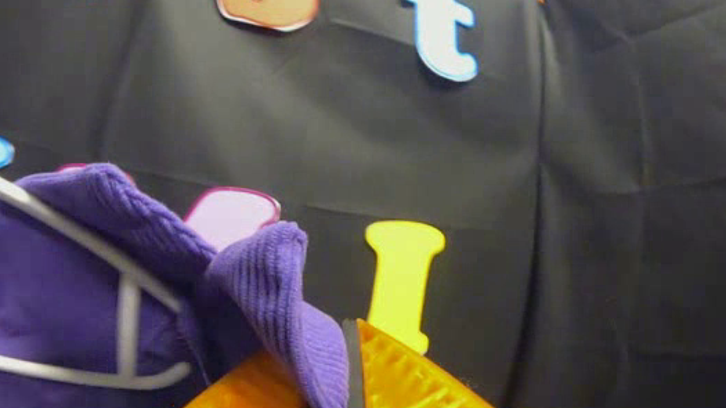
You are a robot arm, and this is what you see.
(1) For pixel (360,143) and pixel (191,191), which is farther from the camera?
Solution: It's pixel (360,143).
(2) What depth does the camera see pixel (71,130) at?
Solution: 566 mm.
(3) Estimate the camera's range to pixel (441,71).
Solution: I'd estimate 876 mm.
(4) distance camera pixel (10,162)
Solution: Approximately 513 mm.
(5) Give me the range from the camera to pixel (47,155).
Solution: About 544 mm.
